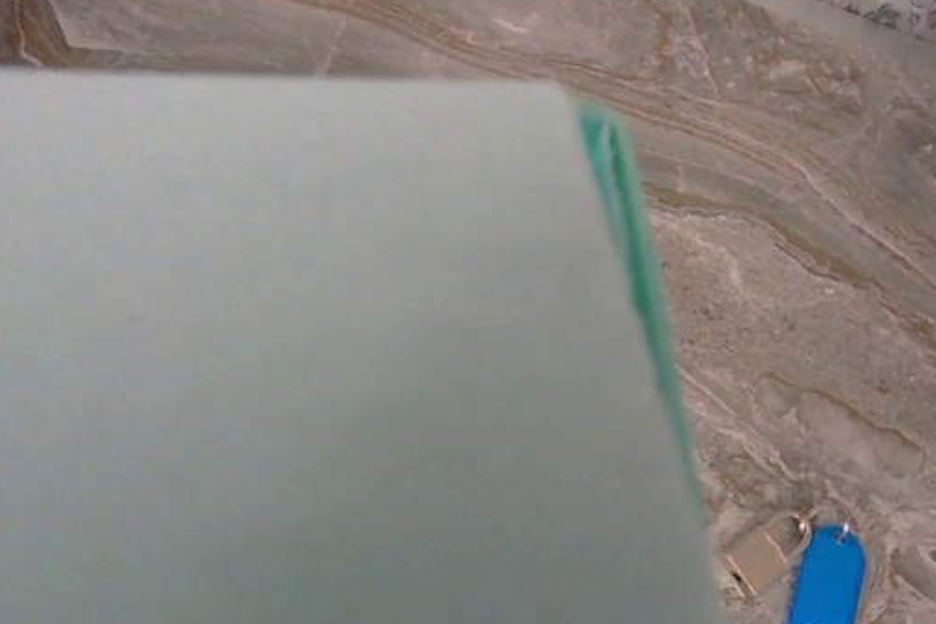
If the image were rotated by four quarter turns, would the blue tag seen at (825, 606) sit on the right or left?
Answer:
Right
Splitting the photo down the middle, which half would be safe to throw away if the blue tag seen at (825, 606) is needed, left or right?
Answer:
Left
